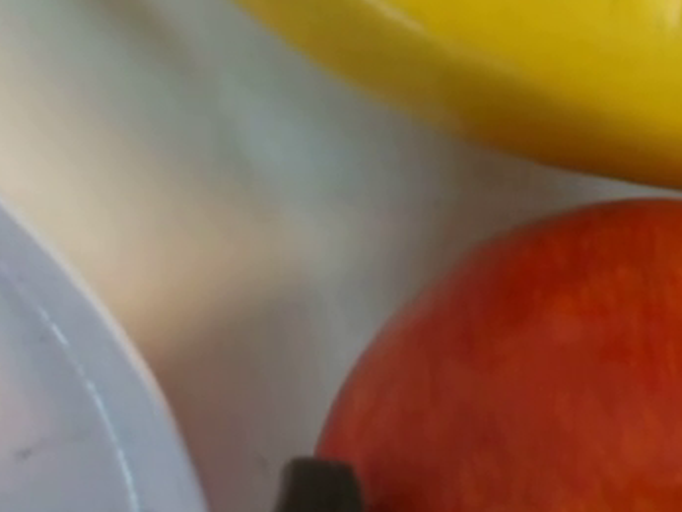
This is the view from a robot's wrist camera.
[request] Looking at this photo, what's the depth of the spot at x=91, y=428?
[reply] 6.7 in.
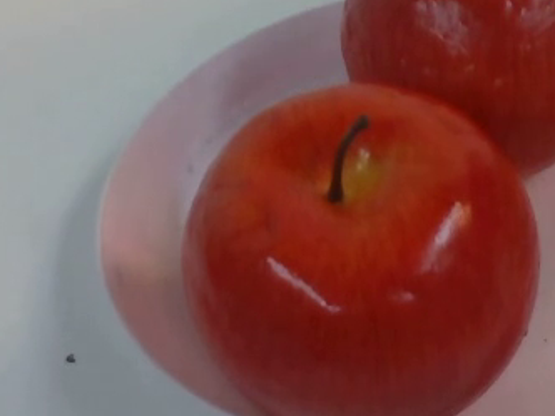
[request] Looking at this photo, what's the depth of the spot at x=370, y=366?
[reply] 8.3 in.
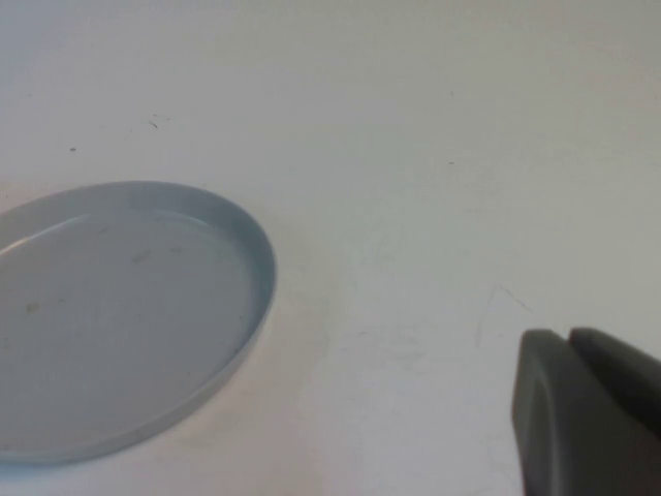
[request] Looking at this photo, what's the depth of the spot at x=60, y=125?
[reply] 17.7 in.
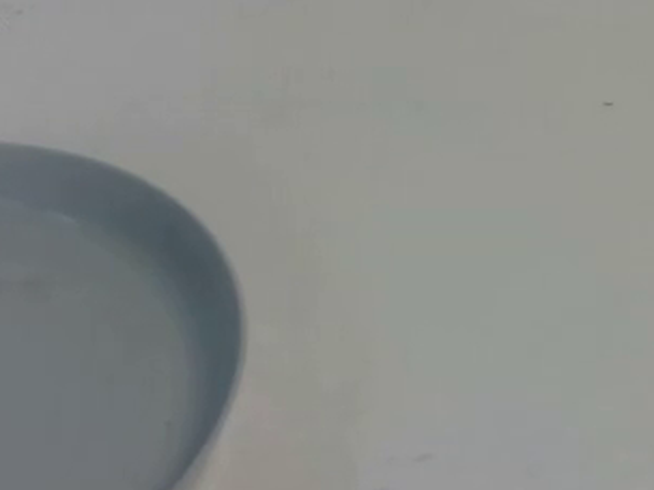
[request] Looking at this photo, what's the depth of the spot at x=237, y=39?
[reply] 17.3 in.
